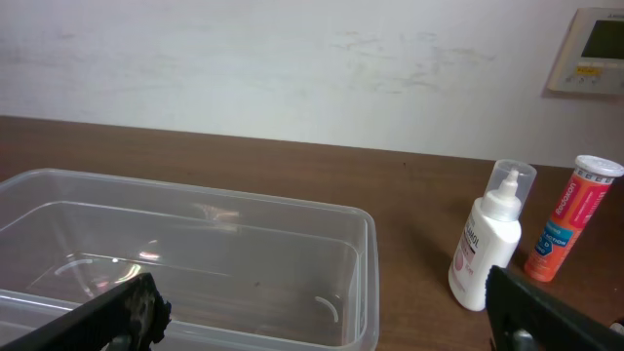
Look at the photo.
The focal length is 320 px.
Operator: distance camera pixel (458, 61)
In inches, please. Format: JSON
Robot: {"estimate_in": 20.8}
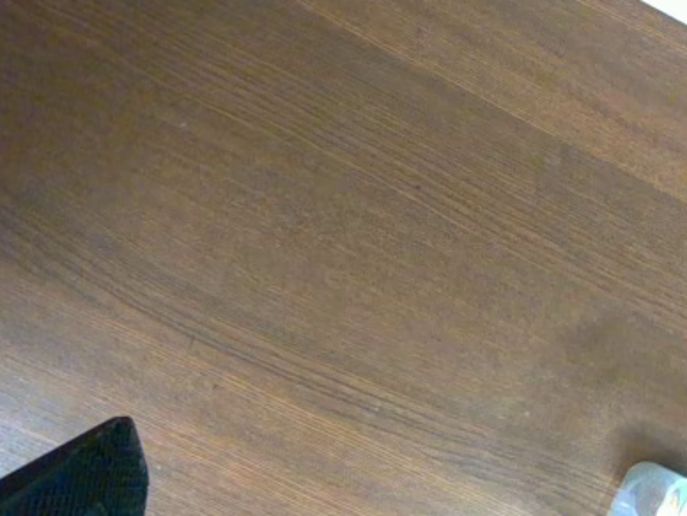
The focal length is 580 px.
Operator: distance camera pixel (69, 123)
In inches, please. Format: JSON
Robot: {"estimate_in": 18.4}
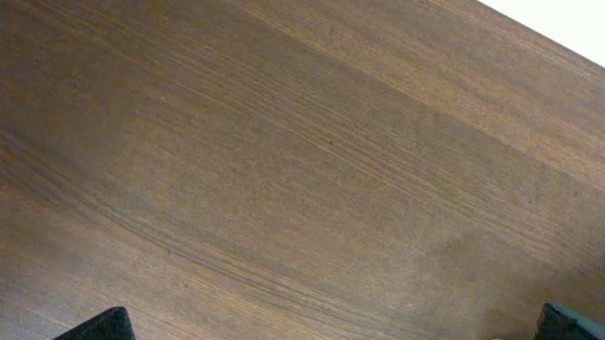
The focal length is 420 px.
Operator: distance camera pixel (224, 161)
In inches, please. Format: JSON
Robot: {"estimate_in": 17.9}
